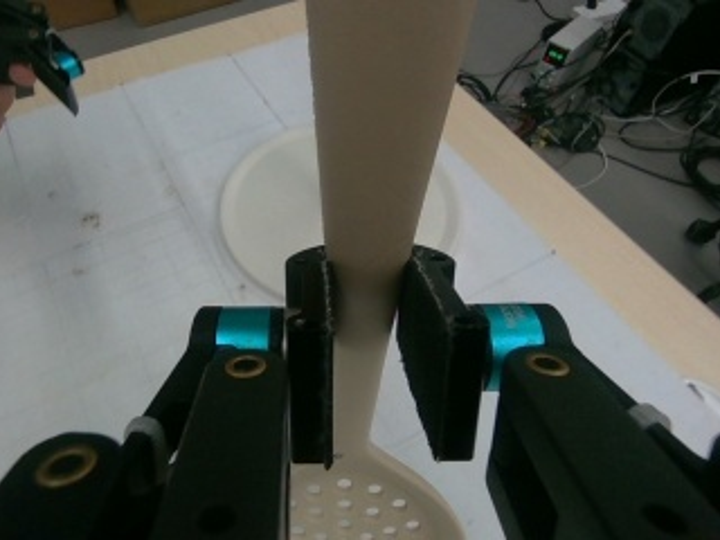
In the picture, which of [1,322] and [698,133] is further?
[698,133]

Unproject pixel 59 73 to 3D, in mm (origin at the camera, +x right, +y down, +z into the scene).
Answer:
(-180, -118, 275)

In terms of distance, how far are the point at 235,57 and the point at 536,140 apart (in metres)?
1.11

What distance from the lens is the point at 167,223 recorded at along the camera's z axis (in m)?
0.41

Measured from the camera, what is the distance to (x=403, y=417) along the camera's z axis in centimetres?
33.0

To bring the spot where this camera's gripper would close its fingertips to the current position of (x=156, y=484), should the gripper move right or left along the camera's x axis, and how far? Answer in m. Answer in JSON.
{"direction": "left", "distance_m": 0.024}

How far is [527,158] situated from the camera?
0.51 metres

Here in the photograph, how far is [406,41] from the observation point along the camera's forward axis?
2.27 inches

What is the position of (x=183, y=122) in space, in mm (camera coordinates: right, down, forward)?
(-180, -150, 482)

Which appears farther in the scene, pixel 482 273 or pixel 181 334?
pixel 482 273

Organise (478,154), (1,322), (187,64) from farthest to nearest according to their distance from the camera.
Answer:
(187,64)
(478,154)
(1,322)

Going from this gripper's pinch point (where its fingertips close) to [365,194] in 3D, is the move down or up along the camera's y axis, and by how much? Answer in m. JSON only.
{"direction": "up", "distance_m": 0.021}

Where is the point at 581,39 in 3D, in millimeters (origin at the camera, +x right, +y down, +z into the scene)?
(645, -677, 1492)

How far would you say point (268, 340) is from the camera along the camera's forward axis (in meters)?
0.08

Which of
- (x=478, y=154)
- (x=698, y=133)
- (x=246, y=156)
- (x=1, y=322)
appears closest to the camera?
(x=1, y=322)

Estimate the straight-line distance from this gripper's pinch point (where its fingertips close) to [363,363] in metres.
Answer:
0.02

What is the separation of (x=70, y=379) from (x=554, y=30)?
1922 mm

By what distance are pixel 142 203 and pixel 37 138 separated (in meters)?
0.15

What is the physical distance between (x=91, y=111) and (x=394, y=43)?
0.53m

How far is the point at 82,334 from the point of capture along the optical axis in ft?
1.14

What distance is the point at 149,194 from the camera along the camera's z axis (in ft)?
1.40

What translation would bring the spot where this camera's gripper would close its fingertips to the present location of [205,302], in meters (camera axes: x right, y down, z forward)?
(-0.118, 0.017, 0.256)

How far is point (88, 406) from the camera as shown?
1.037 ft

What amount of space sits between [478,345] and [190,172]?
41.9cm

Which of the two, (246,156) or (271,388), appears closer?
(271,388)

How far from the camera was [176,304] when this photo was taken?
0.37m

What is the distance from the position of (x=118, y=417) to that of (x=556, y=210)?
1.324 ft
